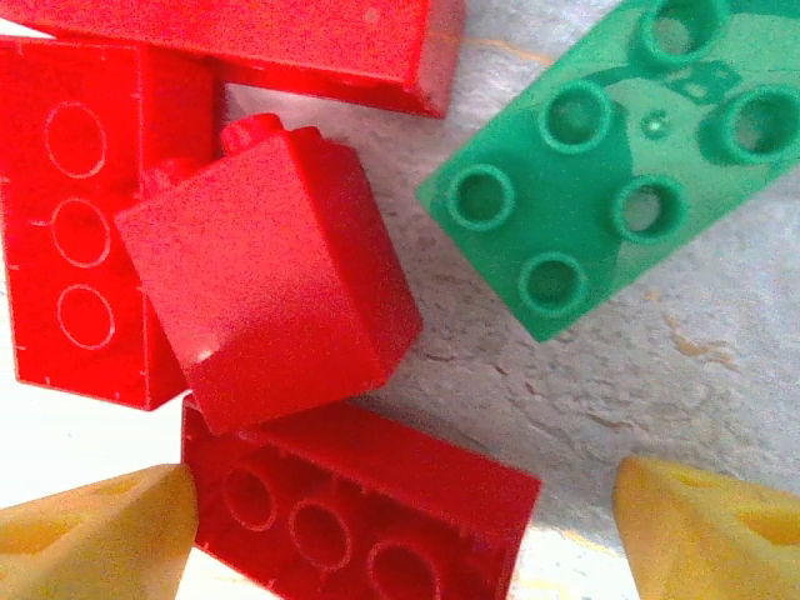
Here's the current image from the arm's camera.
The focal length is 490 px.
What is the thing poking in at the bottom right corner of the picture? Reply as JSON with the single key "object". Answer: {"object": "yellow gripper finger"}
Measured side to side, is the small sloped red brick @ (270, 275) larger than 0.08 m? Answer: No
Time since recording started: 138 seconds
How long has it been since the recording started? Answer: 138 seconds
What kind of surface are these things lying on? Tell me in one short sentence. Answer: They are lying on a pale, greyish-white surface with some brownish marks.
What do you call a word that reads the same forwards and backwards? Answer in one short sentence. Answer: A word like that is called a palindrome.
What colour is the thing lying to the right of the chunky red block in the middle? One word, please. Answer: Green
